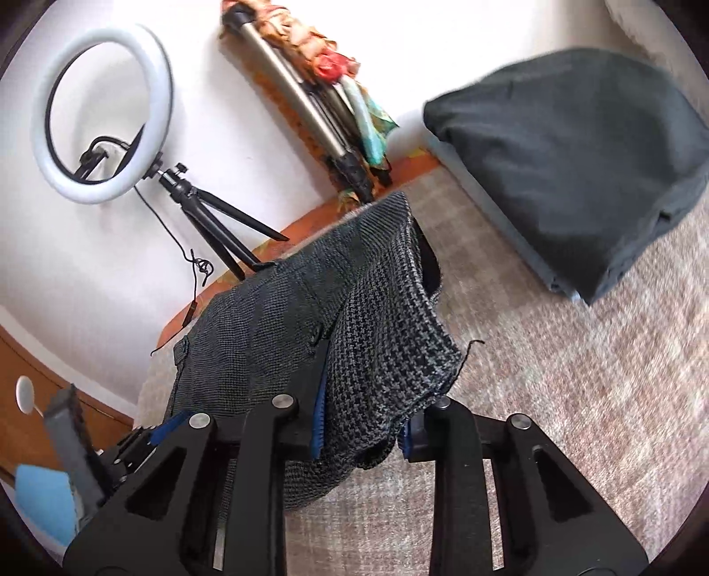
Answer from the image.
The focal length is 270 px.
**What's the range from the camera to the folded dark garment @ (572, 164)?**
The estimated depth of the folded dark garment @ (572, 164) from the camera is 0.114 m.

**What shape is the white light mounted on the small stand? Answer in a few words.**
A round ring

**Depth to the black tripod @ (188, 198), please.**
The camera sees the black tripod @ (188, 198) at a depth of 0.261 m.

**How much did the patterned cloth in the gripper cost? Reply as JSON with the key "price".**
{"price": "can't tell from the photo"}

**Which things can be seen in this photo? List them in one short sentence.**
There is a black gripper holding a dark patterned garment, a folded dark cloth, a ring light on a tripod, and a metal stand with colorful fabric, all around a beige checked cloth.

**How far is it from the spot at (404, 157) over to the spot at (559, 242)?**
Measured in 3D, the distance from the spot at (404, 157) to the spot at (559, 242) is 0.261 m.

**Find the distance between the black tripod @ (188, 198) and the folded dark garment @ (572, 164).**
The folded dark garment @ (572, 164) lies at a distance from the black tripod @ (188, 198) of about 0.357 m.

